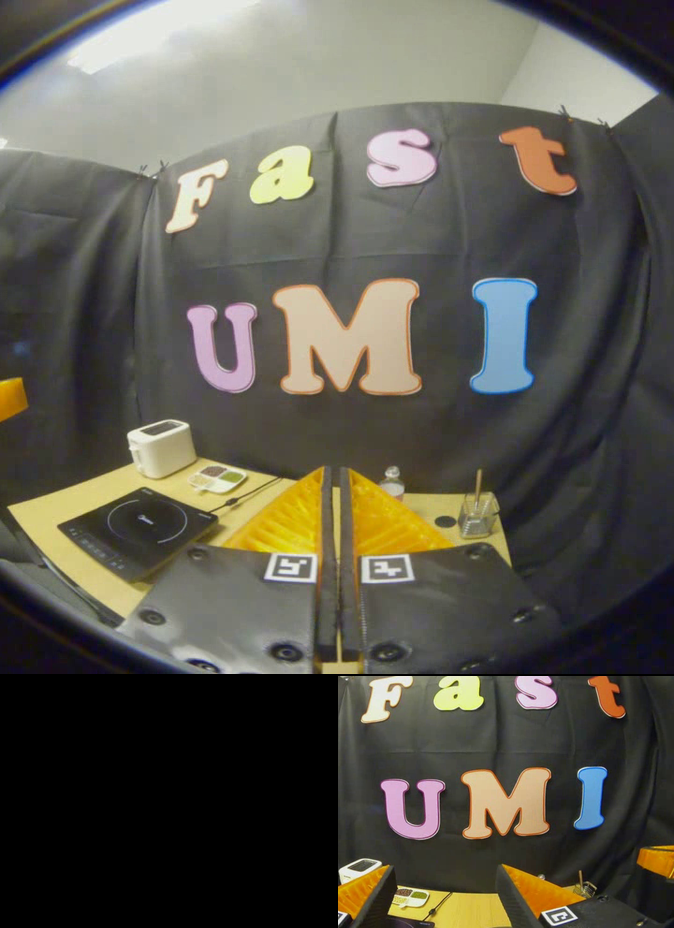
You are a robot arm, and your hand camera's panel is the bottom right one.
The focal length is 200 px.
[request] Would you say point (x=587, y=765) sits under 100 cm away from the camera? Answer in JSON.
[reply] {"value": true}
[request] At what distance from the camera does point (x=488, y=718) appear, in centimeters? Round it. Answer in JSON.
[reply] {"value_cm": 72}
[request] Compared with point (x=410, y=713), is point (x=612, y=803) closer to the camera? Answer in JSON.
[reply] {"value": false}
